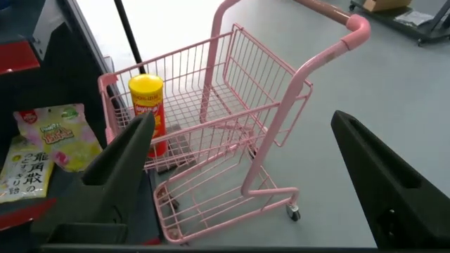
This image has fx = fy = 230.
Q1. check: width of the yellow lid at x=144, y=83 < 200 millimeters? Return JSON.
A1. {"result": true}

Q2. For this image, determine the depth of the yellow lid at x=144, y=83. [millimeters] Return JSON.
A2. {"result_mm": 477}

